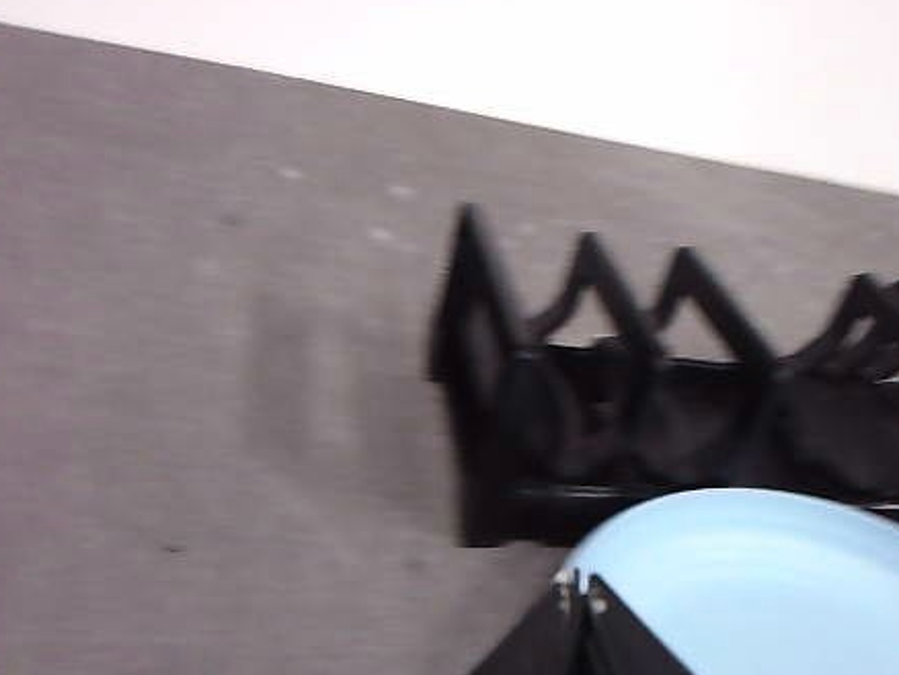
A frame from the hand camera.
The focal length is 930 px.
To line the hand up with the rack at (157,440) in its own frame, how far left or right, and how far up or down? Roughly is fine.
Move 6 in left and 2 in down.

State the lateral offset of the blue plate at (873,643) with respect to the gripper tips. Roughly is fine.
That's 4 in right.

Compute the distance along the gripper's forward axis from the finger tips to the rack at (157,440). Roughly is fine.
7 in ahead.

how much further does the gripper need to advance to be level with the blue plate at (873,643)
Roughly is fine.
7 in in the pointing direction.

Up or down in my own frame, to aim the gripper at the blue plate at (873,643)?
Go down.

